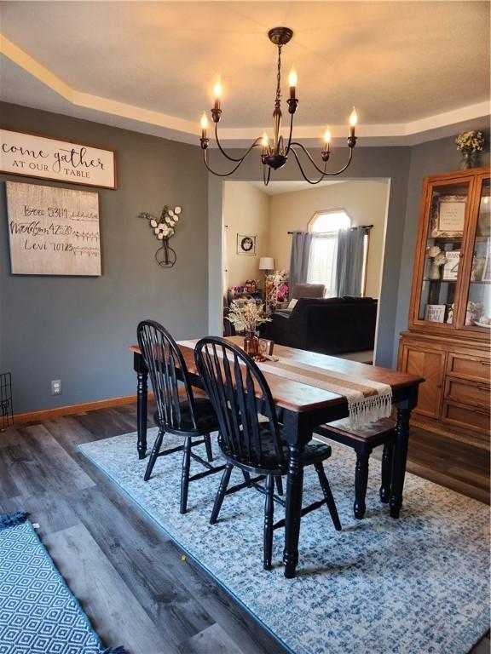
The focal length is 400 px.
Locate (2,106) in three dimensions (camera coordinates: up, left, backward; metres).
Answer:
(1.62, 1.78, -2.89)

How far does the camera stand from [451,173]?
3166mm

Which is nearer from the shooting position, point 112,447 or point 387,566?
point 387,566

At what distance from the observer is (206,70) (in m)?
2.53

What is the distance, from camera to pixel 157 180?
3.69m

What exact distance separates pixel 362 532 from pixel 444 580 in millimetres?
401

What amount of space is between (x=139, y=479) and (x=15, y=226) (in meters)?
2.11

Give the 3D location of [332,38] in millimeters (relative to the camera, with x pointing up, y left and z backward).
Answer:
(1566, -470, -2146)

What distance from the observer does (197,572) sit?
1.71 metres

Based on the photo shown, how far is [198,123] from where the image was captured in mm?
3500

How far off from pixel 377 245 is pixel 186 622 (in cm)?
700

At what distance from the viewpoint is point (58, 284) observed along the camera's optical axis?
328 cm

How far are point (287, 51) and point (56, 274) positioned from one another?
7.66 ft

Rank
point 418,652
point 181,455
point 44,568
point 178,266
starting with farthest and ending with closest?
point 178,266 > point 181,455 > point 44,568 > point 418,652

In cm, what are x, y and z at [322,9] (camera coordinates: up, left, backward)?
(152, -37, -190)

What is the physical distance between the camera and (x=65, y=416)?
11.1 feet

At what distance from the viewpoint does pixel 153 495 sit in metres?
2.26

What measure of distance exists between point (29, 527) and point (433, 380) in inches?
118

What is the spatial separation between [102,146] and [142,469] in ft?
8.63

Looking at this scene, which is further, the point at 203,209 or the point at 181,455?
the point at 203,209

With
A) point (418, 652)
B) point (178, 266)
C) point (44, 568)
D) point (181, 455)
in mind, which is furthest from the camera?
point (178, 266)

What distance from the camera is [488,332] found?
302cm

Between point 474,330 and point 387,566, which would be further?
point 474,330
